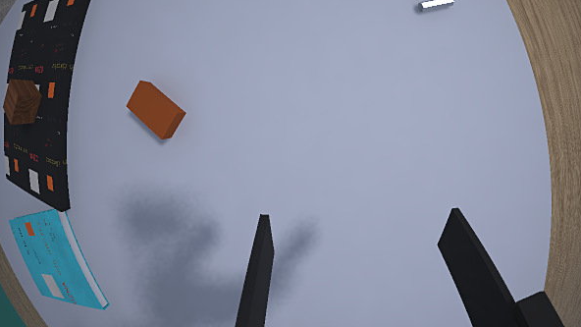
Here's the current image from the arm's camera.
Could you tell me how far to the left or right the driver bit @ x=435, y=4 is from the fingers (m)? About 0.079 metres right.
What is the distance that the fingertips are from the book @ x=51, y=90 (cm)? The book @ x=51, y=90 is 30.4 centimetres away.
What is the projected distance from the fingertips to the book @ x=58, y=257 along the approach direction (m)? Around 0.027 metres forward.
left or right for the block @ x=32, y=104 The block @ x=32, y=104? left.
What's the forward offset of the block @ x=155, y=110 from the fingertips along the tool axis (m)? About 0.086 metres, forward only.
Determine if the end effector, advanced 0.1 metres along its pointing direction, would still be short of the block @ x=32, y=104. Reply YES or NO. NO.
